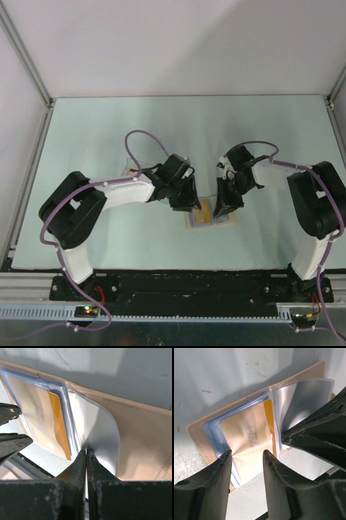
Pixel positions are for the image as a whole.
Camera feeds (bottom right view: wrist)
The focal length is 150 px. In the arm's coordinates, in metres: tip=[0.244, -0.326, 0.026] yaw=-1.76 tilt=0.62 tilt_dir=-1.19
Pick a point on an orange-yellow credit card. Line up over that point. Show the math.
Orange-yellow credit card: at (269, 414)
Spot straight below the gripper: (239, 447)
Error right in the picture ≈ 0.035 m
Error up in the picture ≈ 0.029 m
Picture right, in the arm's axes = (cos(yaw), sin(yaw)) = (cos(-1.76), sin(-1.76)) = (-0.188, -0.982)
Picture up, in the arm's axes = (-sin(yaw), cos(yaw)) = (0.982, -0.188)
Move = error right × picture right + error up × picture up = 0.035 × (-0.188, -0.982) + 0.029 × (0.982, -0.188) = (0.022, -0.040) m
New position = tip + move = (0.244, -0.326) + (0.022, -0.040) = (0.266, -0.366) m
Distance to move = √(0.022² + (-0.040)²) = 0.046 m
Already lined up (within 0.02 m)? 0.046 ≥ 0.02, so no
